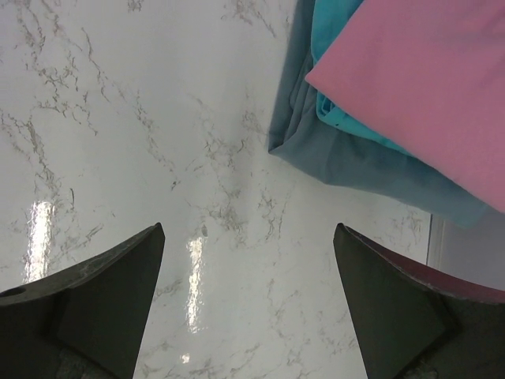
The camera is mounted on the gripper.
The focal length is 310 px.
L/R of the cloth at (414, 69) w.r.t. gripper: right
distance camera to the cloth at (414, 69): 25 cm
